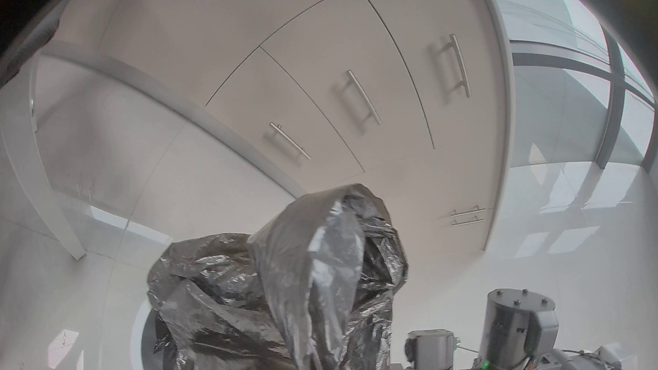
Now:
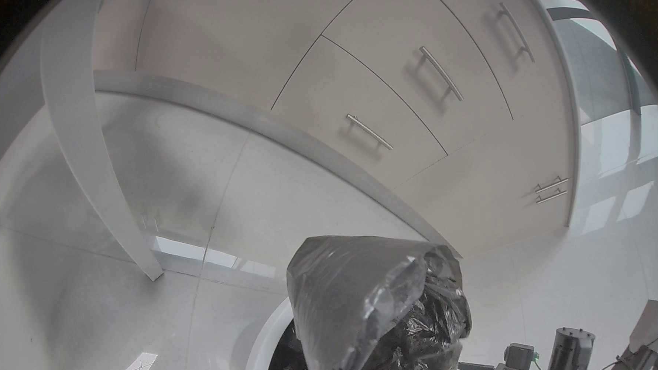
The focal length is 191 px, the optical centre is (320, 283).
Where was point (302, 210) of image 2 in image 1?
[219, 204]
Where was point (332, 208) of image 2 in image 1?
[250, 204]
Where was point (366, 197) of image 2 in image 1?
[289, 197]
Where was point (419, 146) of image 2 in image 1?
[337, 159]
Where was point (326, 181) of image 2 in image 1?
[250, 178]
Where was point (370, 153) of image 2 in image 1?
[292, 159]
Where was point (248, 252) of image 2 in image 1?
[160, 239]
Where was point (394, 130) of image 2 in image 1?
[315, 143]
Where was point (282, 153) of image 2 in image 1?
[212, 146]
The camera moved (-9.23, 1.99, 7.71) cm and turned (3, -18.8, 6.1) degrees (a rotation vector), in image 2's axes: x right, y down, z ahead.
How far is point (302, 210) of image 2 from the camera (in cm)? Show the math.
Same point in image 1: (219, 204)
Lens distortion: too large to triangulate
Depth ≈ 50.5 cm
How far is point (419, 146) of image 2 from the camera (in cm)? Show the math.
Same point in image 1: (337, 159)
Lens distortion: too large to triangulate
Depth ≈ 42.2 cm
